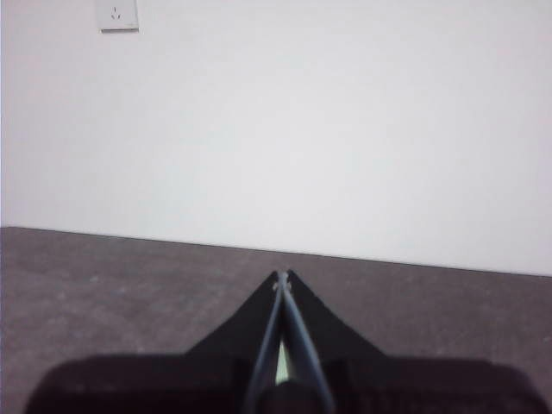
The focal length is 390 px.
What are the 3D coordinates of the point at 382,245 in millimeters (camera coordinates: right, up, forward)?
(212, -84, 828)

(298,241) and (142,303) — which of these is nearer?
(142,303)

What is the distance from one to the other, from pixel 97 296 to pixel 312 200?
450 millimetres

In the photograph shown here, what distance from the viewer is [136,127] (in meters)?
0.86

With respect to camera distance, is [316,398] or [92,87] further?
[92,87]

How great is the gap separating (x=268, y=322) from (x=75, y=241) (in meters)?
0.96

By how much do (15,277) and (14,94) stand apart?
0.42 meters

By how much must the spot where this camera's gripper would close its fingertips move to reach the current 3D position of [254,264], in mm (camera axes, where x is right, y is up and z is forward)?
(-60, -97, 681)

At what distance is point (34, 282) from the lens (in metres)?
0.73

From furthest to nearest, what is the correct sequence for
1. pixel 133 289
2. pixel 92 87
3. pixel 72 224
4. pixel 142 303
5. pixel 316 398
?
pixel 72 224 → pixel 92 87 → pixel 133 289 → pixel 142 303 → pixel 316 398

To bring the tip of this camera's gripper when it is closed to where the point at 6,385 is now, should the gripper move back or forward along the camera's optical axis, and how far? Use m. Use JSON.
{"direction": "forward", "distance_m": 0.357}

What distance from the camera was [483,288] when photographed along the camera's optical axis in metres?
0.73

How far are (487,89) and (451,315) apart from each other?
0.41 m

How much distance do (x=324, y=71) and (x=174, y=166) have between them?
38.3 centimetres

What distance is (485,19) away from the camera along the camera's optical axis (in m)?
0.67

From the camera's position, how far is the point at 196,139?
32.98 inches

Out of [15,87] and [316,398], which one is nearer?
[316,398]

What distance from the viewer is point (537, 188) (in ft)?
2.42

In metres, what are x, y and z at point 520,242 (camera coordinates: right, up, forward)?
(0.469, -0.073, 0.773)

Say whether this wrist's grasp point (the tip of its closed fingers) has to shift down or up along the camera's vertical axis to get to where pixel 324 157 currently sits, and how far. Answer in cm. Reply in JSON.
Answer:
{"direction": "up", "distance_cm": 12.5}

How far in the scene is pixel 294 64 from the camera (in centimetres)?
75.6

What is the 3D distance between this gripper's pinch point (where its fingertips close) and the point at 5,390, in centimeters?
53.2

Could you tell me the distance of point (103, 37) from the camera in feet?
2.67

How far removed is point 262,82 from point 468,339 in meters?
0.58

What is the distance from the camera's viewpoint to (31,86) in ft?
2.87

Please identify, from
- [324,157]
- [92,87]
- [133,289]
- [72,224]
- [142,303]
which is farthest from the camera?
[72,224]

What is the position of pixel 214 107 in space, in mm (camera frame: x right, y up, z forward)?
(-143, 205, 811)
